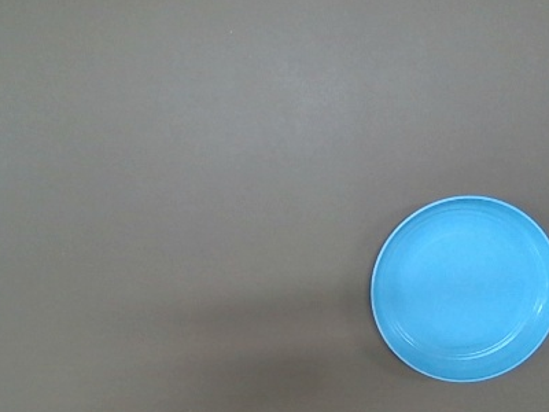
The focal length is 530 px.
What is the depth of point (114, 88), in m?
0.55
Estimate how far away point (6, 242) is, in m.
0.57
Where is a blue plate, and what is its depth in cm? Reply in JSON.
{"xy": [467, 282], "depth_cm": 56.8}
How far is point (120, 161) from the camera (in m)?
0.56
